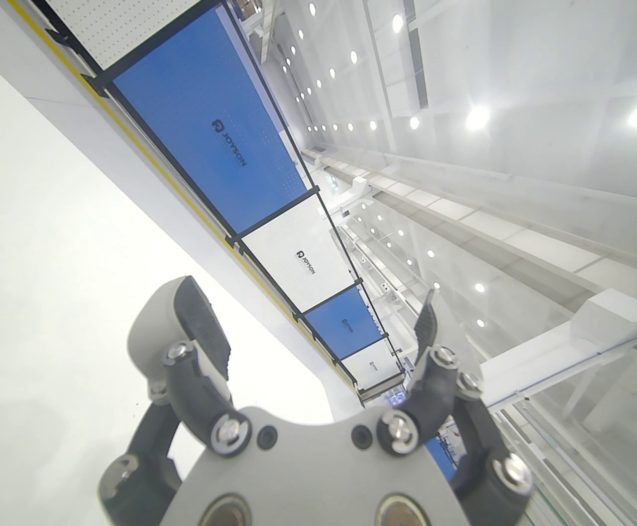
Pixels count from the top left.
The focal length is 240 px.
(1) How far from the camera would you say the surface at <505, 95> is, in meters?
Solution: 3.152 meters.
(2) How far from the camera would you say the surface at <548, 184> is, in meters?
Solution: 3.563 meters.
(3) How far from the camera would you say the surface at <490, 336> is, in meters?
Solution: 5.614 meters.
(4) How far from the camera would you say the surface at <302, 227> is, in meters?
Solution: 2.404 meters.
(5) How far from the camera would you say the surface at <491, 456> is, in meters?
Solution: 0.075 meters.
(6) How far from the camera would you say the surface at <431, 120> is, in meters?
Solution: 4.648 meters.
